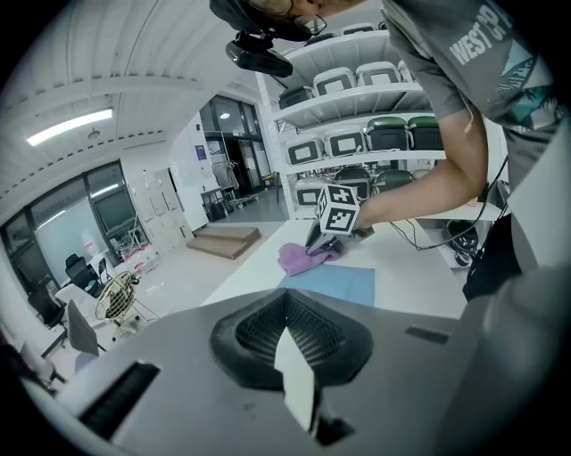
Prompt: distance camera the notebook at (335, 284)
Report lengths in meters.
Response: 0.270 meters

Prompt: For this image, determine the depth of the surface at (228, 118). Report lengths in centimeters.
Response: 443.2 centimeters

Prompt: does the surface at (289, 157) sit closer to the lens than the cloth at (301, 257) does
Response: no

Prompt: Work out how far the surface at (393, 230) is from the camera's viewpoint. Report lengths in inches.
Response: 15.9 inches

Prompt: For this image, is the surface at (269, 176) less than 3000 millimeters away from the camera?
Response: no

